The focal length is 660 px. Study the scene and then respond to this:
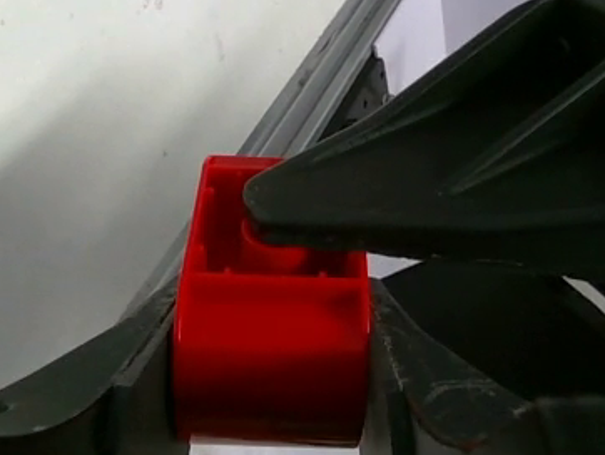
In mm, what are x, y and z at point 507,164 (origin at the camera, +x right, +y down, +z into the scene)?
(37, -11, 118)

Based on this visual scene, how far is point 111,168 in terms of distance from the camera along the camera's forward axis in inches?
11.03

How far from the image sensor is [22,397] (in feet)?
0.260

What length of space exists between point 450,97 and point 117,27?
18.3 centimetres

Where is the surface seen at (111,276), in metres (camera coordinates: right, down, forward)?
(-0.084, 0.022, 0.290)

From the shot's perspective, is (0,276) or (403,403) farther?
(0,276)

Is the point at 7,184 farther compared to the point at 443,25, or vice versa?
the point at 443,25

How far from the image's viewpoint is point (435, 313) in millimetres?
163

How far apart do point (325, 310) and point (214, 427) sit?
28mm

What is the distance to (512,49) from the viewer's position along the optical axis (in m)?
0.137

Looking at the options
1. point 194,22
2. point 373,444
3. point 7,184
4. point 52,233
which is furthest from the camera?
point 194,22

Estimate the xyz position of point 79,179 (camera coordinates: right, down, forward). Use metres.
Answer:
(-0.090, -0.019, 0.265)

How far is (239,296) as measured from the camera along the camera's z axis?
0.114m

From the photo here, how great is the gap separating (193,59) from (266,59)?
0.245 feet

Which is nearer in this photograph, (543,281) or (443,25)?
(543,281)

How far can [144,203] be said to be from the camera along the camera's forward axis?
0.996 feet

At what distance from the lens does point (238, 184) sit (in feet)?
0.441

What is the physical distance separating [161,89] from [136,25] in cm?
3.2

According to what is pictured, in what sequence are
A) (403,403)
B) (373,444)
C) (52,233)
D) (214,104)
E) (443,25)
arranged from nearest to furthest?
(403,403) → (373,444) → (52,233) → (214,104) → (443,25)

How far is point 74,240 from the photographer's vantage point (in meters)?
0.266

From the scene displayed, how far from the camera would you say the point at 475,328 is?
159 millimetres

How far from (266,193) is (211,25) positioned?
0.769 ft

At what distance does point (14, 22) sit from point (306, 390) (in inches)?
7.17
